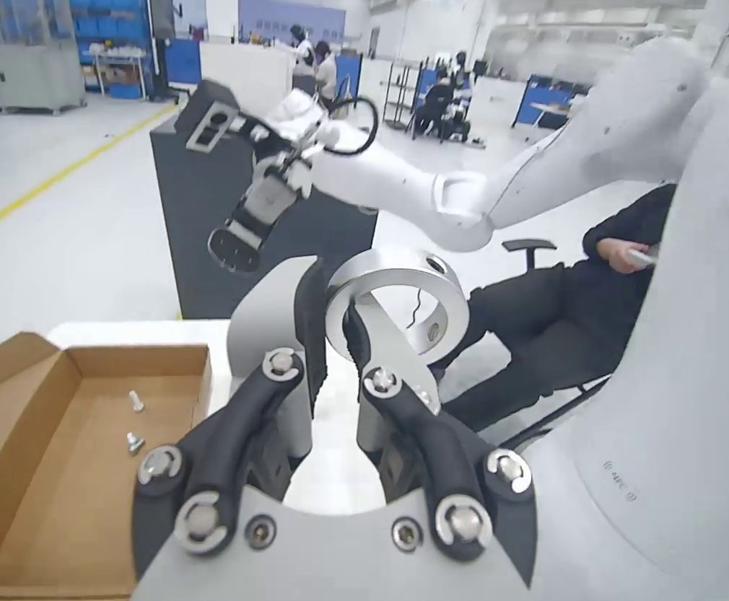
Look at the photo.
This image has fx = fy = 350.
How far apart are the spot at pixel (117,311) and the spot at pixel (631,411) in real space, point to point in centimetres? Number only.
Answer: 198.4
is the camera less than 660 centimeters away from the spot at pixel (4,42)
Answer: Yes.
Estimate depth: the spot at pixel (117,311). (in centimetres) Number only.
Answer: 162.8
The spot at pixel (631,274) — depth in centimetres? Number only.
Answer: 103.1
